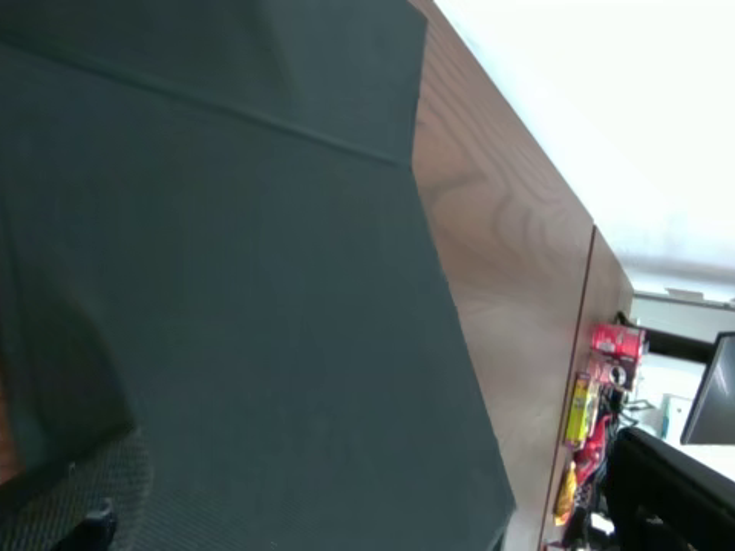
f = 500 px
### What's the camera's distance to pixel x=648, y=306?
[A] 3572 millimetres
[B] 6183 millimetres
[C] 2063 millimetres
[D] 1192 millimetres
C

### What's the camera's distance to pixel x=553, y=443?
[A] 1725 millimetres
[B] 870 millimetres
B

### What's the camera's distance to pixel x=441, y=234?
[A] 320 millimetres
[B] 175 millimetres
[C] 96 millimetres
A

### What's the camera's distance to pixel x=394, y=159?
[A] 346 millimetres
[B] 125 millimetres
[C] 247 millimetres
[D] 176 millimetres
C

